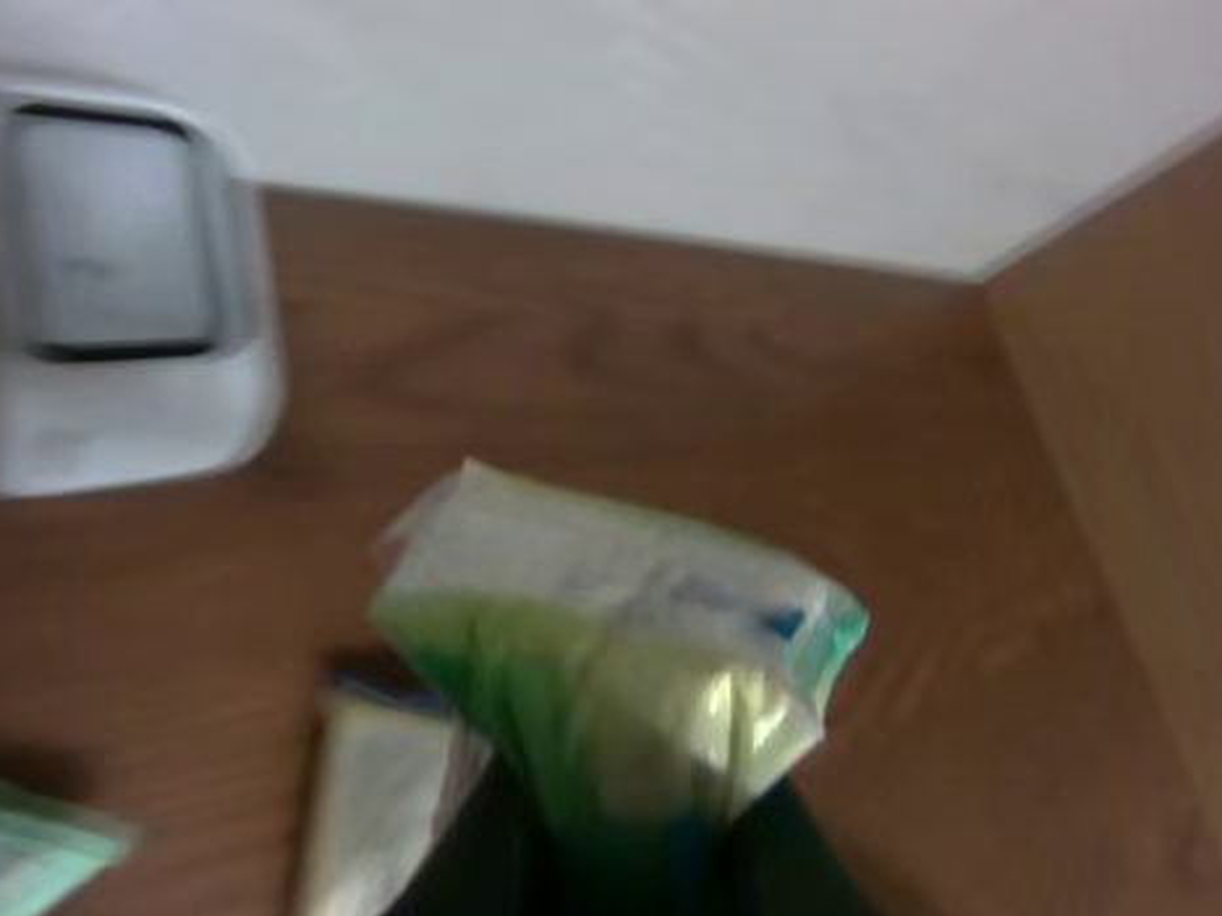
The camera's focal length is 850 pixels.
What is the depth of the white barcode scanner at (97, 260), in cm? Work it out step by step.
Physical size: about 13.5 cm
Opposite edges: (70, 86), (132, 482)
Apparent size = sqrt((132 - 70)^2 + (482 - 86)^2) = 401 px
Distance from the camera = focal length * physical size / apparent size = 850 * 13.5 / 401 = 28.6 cm
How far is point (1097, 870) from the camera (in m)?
0.624
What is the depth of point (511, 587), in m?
0.080
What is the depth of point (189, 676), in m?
0.316
